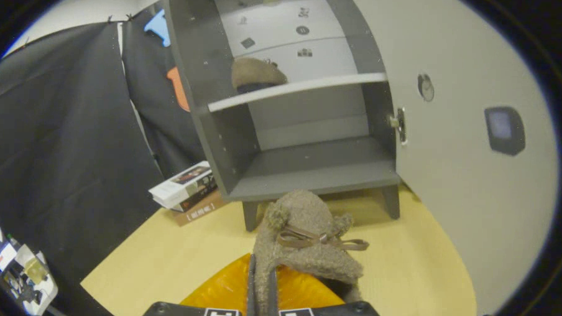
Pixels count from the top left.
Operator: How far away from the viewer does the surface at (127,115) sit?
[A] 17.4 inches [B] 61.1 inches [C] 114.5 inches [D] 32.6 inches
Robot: [D]
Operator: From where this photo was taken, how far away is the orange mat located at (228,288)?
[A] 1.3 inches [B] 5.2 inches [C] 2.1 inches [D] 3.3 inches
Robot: [D]
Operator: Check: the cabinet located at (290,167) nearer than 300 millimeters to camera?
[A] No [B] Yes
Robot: [A]
